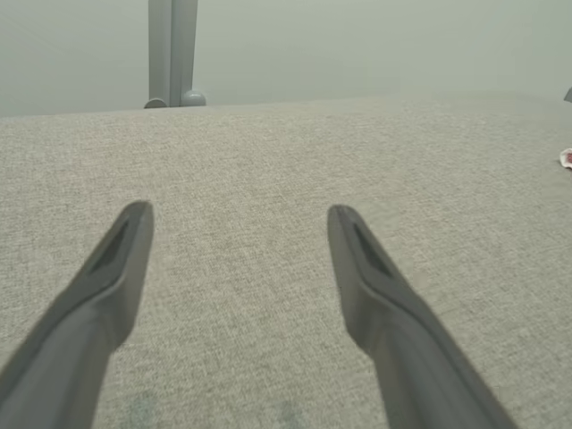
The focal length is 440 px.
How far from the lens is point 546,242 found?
25.7 cm

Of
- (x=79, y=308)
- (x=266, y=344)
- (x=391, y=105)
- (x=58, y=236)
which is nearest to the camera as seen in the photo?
(x=79, y=308)

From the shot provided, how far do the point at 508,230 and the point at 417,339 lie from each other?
21.0 cm

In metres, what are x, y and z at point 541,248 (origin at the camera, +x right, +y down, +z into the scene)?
(0.135, 0.017, 0.251)

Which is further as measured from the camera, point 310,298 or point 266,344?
point 310,298

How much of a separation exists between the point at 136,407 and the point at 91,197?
0.375 feet

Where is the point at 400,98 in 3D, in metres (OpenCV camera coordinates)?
(0.113, -0.116, 0.447)

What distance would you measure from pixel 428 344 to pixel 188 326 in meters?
0.107

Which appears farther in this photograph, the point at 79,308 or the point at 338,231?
the point at 338,231

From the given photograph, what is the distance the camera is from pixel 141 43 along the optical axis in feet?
1.882

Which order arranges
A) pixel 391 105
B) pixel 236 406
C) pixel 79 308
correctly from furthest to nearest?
pixel 391 105 > pixel 236 406 > pixel 79 308

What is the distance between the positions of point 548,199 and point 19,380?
12.46 inches

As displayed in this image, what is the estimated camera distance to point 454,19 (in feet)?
2.705

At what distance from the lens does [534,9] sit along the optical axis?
0.903m

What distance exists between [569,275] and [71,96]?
22.96 inches

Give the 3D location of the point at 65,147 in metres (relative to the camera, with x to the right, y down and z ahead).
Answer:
(-0.134, -0.041, 0.250)

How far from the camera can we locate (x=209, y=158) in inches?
10.39

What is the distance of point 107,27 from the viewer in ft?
1.769

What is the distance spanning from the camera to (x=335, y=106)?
1.312ft

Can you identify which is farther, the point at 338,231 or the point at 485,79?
the point at 485,79

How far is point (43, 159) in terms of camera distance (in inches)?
9.14

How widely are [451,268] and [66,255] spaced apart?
0.177 m

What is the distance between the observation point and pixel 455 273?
21.9cm
